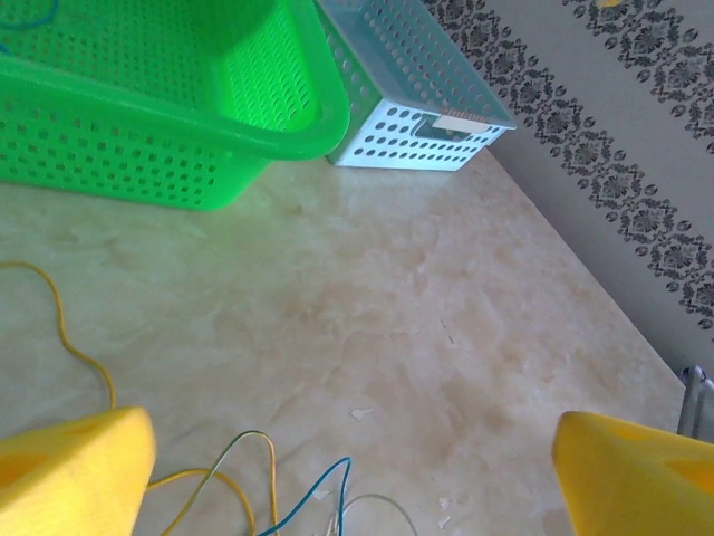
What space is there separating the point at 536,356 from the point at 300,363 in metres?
0.238

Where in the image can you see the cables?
[272, 491]

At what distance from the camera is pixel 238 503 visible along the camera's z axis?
19.8 cm

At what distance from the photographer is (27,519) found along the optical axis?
6.0cm

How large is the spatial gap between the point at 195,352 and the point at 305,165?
19.3 centimetres

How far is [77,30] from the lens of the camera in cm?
30.1

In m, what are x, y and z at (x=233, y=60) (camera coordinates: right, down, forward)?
(-0.092, -0.167, 0.345)

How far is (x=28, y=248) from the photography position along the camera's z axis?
210 mm

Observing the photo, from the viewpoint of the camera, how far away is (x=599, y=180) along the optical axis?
598 mm

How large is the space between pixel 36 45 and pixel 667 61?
638 mm

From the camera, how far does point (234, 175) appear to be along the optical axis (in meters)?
0.240

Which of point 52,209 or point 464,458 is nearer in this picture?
point 52,209

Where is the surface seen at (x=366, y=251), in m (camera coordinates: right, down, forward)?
(0.013, -0.016, 0.345)

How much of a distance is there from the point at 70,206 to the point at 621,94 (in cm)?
62.5

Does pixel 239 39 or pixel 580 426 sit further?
pixel 239 39

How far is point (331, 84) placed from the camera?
25.8cm

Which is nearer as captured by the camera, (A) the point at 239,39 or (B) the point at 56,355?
(B) the point at 56,355

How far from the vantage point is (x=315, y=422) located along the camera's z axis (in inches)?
9.47
